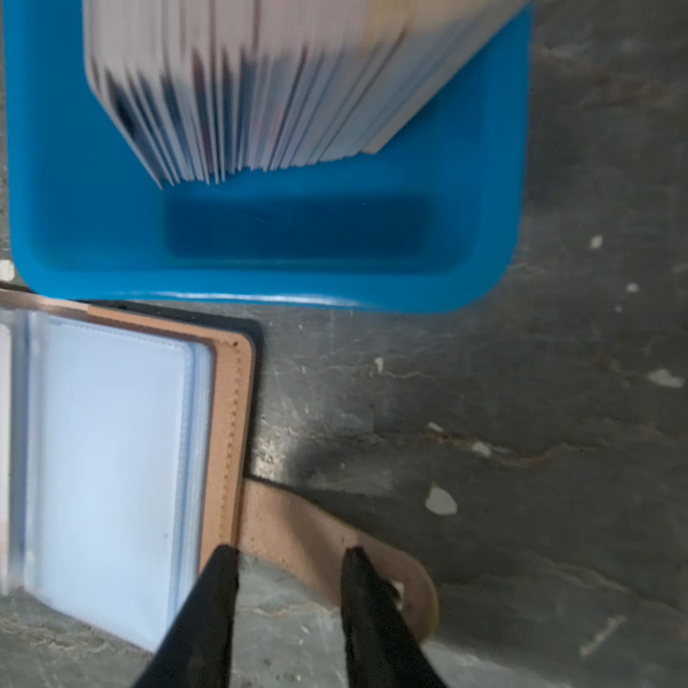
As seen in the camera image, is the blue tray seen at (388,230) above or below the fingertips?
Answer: above
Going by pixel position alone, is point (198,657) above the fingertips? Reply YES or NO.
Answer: NO
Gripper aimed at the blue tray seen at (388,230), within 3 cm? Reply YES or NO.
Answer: NO
